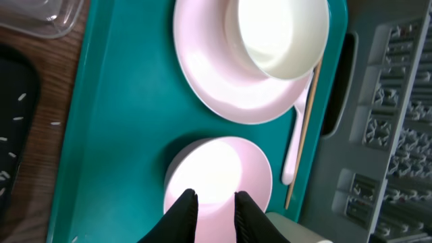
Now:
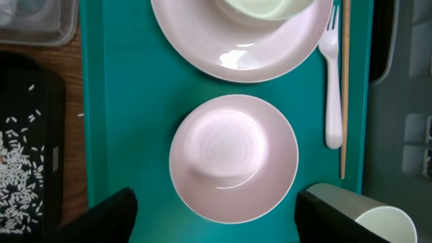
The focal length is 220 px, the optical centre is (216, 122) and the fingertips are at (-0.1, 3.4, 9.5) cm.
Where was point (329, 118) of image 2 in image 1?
[287, 160]
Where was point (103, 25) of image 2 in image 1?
[109, 29]
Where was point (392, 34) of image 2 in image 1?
[343, 105]
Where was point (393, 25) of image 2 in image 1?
[345, 99]
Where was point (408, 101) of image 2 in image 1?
[345, 158]
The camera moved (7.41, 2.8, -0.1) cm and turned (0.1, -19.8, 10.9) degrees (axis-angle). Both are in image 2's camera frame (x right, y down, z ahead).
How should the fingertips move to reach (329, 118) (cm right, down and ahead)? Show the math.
Match in image 1: (287, 160)
Lens distortion: small
With the camera's turn undone = (287, 160) rotated by (-0.1, 19.8, -10.9) degrees = (393, 143)
Parallax in x = 393 − 329 = 64 px
Pixels from centre = 393 − 216 = 177 px
Depth = (focal length × move right − pixels from centre × move ahead) / parallax = (220 × 7.41 − 177 × (-0.1)) / 64 = (1630.2 − (-17.7)) / 64 = 1647.9 / 64 = 25.7 cm
Right of the camera = (x − centre x) × depth / focal length = (329 − 216) × 25.7 / 220 = 13.2 cm
Down from the camera = (y − centre y) × depth / focal length = (118 − 122) × 25.7 / 220 = -0.5 cm
From the fingertips = (right, down, depth) − fingertips = (13.2, -0.5, 25.7) − (-0.1, 3.4, 9.5) = (13.3, -3.9, 16.2) cm
Would the fingertips close on that exact spot? no
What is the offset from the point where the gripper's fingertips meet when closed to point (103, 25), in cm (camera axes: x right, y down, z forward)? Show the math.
Match in image 1: (109, 29)
Lens distortion: small
With the camera's turn undone = (109, 29) rotated by (-0.1, 19.8, -10.9) degrees = (179, 52)
Parallax in x = 179 − 103 = 76 px
Pixels from centre = 179 − 216 = -37 px
Depth = (focal length × move right − pixels from centre × move ahead) / parallax = (220 × 7.41 − (-37) × (-0.1)) / 76 = (1630.2 − 3.7) / 76 = 1626.5 / 76 = 21.4 cm
Right of the camera = (x − centre x) × depth / focal length = (103 − 216) × 21.4 / 220 = -11.0 cm
Down from the camera = (y − centre y) × depth / focal length = (25 − 122) × 21.4 / 220 = -9.4 cm
From the fingertips = (right, down, depth) − fingertips = (-11.0, -9.4, 21.4) − (-0.1, 3.4, 9.5) = (-10.9, -12.8, 11.9) cm
Would the fingertips close on that exact spot? no
